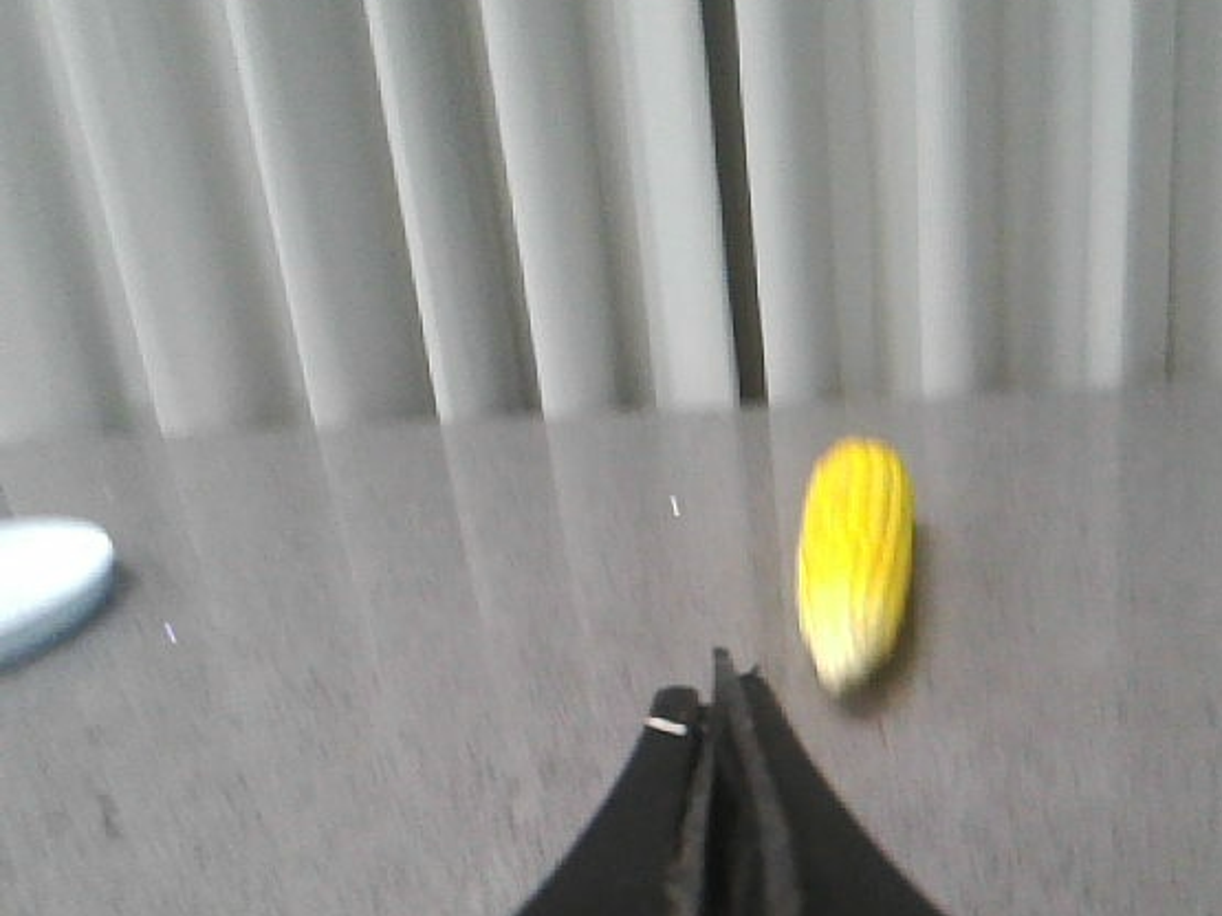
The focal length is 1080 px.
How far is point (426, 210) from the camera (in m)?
0.80
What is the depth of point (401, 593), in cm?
54.5
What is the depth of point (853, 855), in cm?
8.0
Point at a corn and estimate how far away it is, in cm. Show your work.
Pixel: (859, 511)
Endpoints: (798, 565), (910, 565)
Size in the image = 910 - 798 = 112 px
True size ≈ 4.7 cm
Distance from the camera = focal length * true size / size in the image = 1080 * 4.7 / 112 = 45.3 cm
